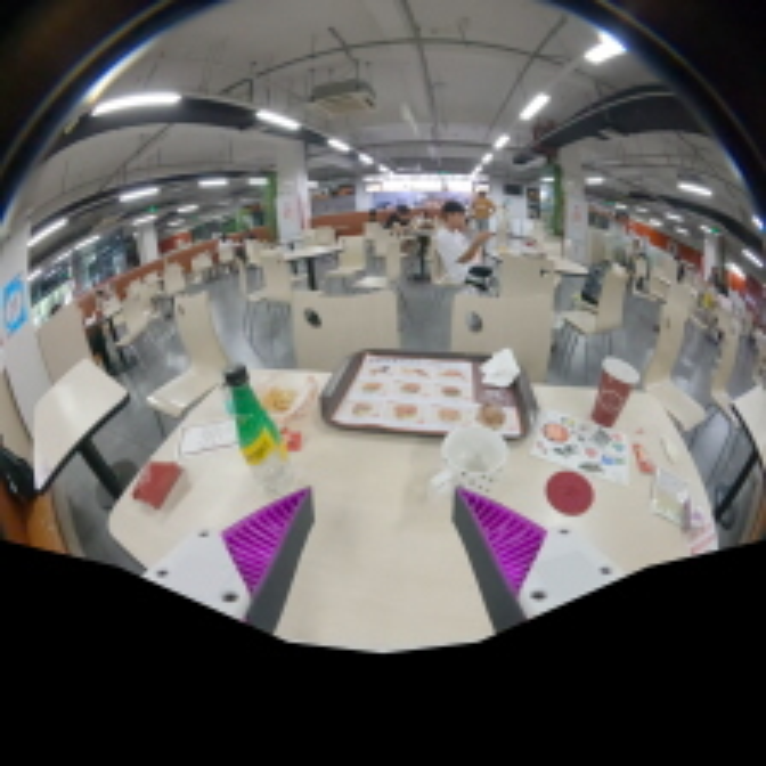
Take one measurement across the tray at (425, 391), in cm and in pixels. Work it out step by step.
Real size ≈ 44.0 cm
Opposite edges: (326, 389), (535, 398)
Size in the image = √((535 - 326)² + (398 - 389)²) = 209 px
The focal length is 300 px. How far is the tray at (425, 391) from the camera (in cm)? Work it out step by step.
Distance from the camera = focal length · real size / size in the image = 300 · 44.0 / 209 = 63.2 cm
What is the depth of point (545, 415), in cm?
55.6
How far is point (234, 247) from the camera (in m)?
5.939
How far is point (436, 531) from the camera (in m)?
0.370
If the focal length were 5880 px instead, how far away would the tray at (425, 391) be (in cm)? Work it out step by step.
Distance from the camera = focal length · real size / size in the image = 5880 · 44.0 / 209 = 1237.9 cm
